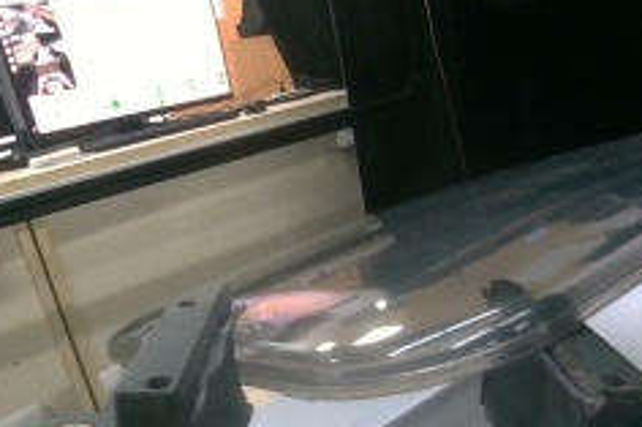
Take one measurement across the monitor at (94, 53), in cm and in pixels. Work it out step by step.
Real size ~ 58.6 cm
Edges: (7, 73), (217, 25)
Size in pixels = sqrt((217 - 7)**2 + (73 - 25)**2) = 215 px
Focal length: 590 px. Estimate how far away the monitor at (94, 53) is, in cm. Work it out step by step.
Distance = focal length * real size / size in pixels = 590 * 58.6 / 215 = 160.8 cm
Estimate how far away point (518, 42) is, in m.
1.316
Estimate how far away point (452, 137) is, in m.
1.392
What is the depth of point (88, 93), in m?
1.563
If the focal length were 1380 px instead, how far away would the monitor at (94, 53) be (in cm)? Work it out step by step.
Distance = focal length * real size / size in pixels = 1380 * 58.6 / 215 = 376.1 cm
